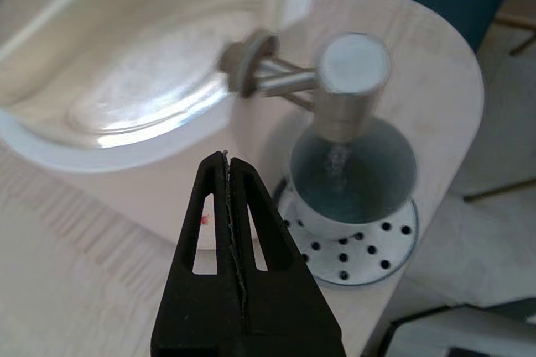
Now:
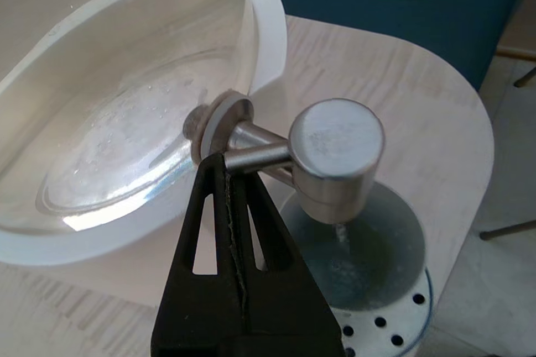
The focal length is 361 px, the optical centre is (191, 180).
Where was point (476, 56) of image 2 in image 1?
[475, 19]
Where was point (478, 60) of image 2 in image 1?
[477, 23]
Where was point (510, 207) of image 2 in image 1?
[494, 172]
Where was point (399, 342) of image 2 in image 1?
[386, 266]
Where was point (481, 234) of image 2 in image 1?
[465, 198]
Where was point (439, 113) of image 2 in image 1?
[436, 70]
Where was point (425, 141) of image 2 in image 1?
[421, 96]
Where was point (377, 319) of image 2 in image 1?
[369, 248]
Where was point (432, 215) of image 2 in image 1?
[422, 162]
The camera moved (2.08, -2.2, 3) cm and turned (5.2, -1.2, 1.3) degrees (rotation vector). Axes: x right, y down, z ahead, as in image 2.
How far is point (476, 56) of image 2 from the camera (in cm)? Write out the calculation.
Same point in image 1: (475, 19)
Lens distortion: small
Without the rotation = (475, 19) rotated by (-5.2, 1.2, -1.3) degrees = (473, 48)
Shift in y = 48 - 56 = -8 px, too small to triangulate
Depth ≈ 67.0 cm
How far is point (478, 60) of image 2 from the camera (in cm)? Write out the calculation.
Same point in image 1: (477, 23)
Lens distortion: small
Without the rotation = (477, 23) rotated by (-5.2, 1.2, -1.3) degrees = (476, 52)
Shift in y = 52 - 60 = -8 px, too small to triangulate
Depth ≈ 67.2 cm
